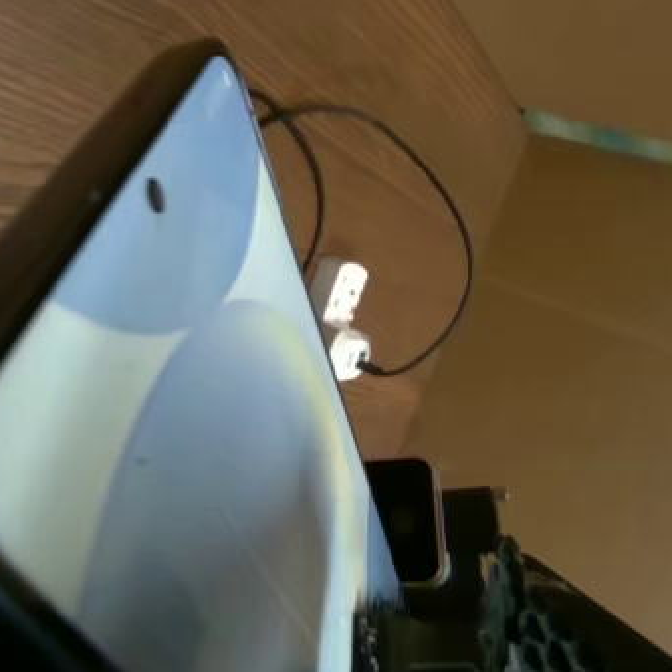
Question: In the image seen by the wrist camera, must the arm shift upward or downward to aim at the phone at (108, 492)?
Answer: up

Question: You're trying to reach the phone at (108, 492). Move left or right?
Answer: left

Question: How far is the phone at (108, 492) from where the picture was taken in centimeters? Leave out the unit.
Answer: 5.6

